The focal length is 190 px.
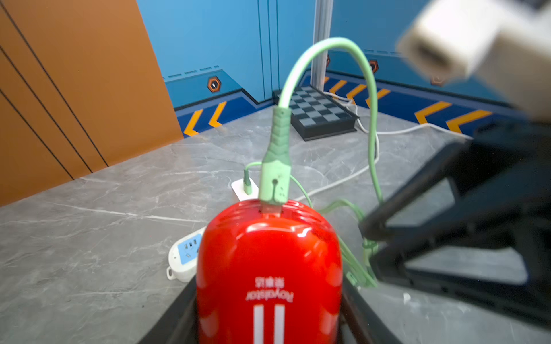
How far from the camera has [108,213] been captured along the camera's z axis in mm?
363

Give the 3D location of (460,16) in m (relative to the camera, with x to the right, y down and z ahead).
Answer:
(0.071, -0.053, 0.072)

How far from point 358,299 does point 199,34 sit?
0.62 m

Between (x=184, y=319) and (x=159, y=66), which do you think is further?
(x=159, y=66)

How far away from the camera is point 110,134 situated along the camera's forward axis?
0.48 metres

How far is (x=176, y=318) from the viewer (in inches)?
2.41

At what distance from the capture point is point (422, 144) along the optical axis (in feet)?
1.57

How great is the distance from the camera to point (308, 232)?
0.212ft

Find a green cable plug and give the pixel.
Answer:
[276, 175]

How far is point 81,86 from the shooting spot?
412mm

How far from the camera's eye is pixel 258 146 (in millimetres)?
515

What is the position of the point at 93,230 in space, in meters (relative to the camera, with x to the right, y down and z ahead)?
(-0.306, 0.101, 0.334)

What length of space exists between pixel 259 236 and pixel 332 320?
0.04 meters

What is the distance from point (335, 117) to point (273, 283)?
1.754 feet

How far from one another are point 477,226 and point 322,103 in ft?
1.92

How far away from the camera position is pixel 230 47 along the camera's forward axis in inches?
22.57

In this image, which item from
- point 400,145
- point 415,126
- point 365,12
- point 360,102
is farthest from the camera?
point 360,102

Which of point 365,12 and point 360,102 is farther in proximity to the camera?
point 360,102
